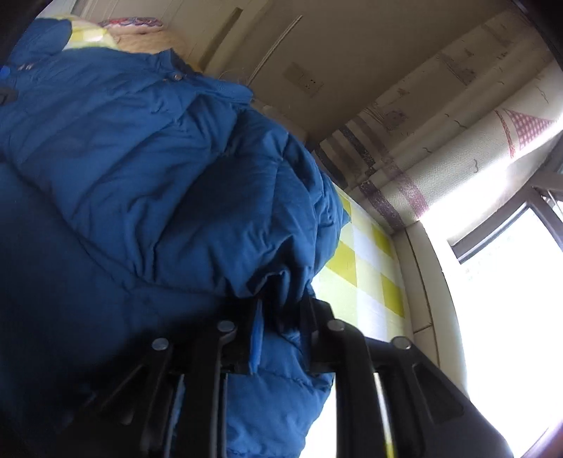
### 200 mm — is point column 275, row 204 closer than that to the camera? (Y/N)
Y

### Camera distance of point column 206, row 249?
approximately 96 mm

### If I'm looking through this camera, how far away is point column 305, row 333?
approximately 78 mm

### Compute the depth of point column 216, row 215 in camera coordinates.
approximately 106 mm

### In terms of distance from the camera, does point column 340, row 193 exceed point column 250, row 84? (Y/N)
N

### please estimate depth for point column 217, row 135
approximately 158 mm

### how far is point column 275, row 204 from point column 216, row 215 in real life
approximately 33 mm

